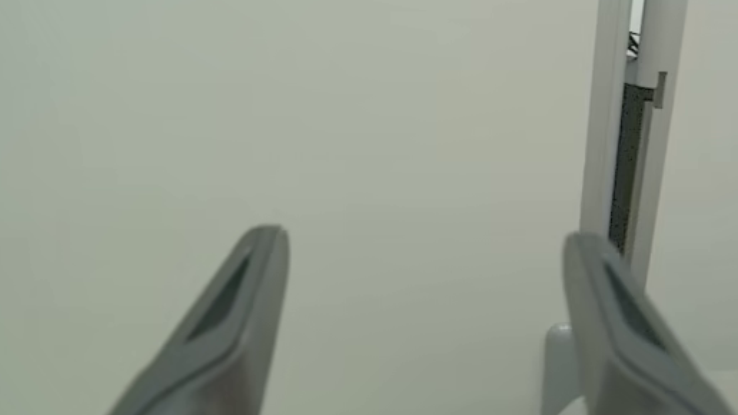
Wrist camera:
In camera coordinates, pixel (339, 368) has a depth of 74.4 cm.
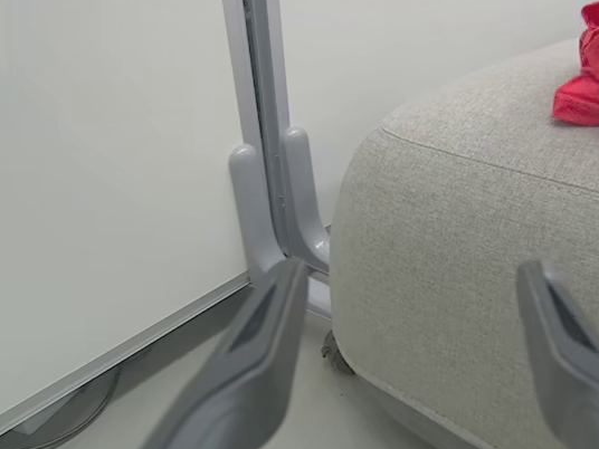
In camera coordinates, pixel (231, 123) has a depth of 64.9 cm.
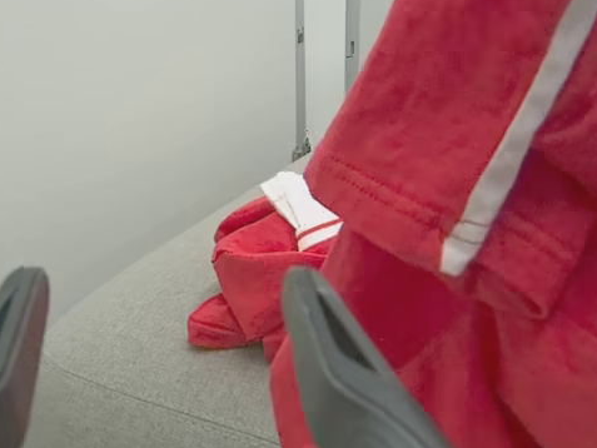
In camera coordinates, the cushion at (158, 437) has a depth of 39.7 cm.
